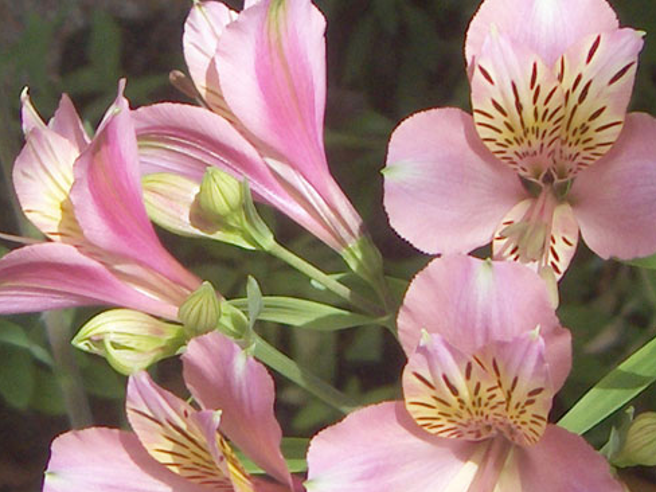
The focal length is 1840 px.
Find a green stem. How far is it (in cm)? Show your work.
Position in the image: (320, 277)
Endpoints: (269, 243), (378, 315)
Size in the image = sqrt((378 - 269)^2 + (315 - 243)^2) = 131 px
Physical size: about 1.9 cm
Distance from the camera = focal length * physical size / size in the image = 1840 * 1.9 / 131 = 26.7 cm
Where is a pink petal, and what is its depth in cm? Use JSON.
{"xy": [45, 285], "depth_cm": 26.8}
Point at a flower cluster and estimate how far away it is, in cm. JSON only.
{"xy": [446, 315], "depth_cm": 24.7}
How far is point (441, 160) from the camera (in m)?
0.269
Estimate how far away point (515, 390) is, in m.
0.253
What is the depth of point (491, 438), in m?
0.270
